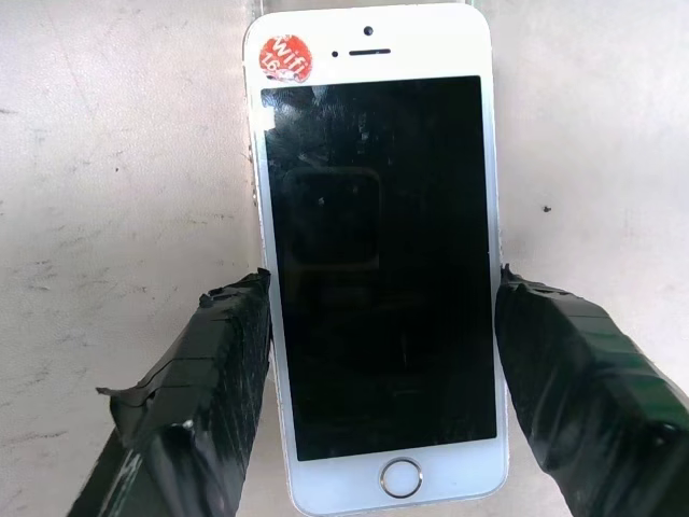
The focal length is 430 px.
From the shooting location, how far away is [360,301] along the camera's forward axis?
0.095m

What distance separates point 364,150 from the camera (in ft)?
0.305

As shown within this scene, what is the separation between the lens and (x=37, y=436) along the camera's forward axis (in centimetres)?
10.5

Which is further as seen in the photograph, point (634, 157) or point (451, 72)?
point (634, 157)

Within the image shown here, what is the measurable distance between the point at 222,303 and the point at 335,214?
31 millimetres

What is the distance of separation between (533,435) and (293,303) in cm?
5.4

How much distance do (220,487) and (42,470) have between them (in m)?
0.073

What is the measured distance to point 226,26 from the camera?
0.328 feet

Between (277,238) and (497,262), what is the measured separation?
0.164 feet

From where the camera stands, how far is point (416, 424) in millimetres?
99

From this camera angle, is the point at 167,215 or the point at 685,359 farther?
the point at 685,359

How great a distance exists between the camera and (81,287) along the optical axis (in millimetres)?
102

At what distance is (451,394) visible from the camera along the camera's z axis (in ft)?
0.323

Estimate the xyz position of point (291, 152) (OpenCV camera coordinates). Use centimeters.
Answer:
(-1.0, -2.3, 9.2)

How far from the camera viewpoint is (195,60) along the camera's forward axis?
0.100 m

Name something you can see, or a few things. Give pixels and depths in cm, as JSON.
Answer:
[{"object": "white smartphone", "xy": [378, 259], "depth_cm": 9.5}]

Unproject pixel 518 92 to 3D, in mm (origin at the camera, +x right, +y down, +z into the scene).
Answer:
(47, -44, 111)
